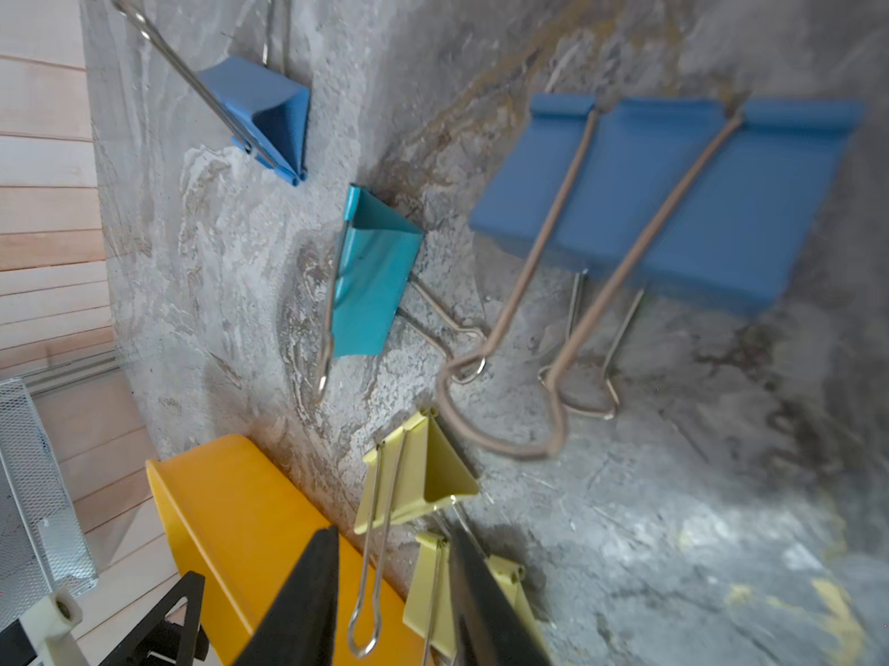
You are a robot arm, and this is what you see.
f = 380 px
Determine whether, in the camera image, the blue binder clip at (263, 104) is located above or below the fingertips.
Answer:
above
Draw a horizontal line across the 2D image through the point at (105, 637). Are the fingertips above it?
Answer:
yes
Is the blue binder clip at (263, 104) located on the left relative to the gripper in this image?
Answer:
yes
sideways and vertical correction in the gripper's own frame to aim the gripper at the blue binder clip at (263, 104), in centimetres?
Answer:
left 4.7, up 9.6
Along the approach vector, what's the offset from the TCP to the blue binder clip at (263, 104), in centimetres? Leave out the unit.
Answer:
8.9
